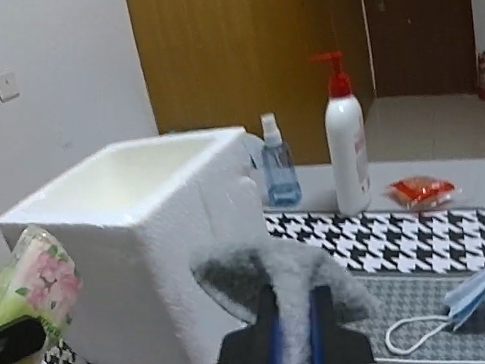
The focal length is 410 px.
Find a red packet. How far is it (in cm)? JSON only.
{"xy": [422, 190], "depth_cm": 49.2}
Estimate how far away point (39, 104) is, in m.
1.202
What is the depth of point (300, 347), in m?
0.099
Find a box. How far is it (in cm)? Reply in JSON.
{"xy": [162, 219], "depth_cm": 24.7}
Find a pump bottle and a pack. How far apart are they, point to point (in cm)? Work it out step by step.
Pump bottle: pixel (346, 153), depth ≈ 47.8 cm
Pack: pixel (30, 285), depth ≈ 16.4 cm
Offset in the image plane ≈ 21.3 cm
Depth offset = 47.8 − 16.4 = 31.4 cm
Total distance = √(offset in the image plane² + depth offset²) = √(21.3² + 31.4²) = 37.9 cm
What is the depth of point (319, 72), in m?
2.279
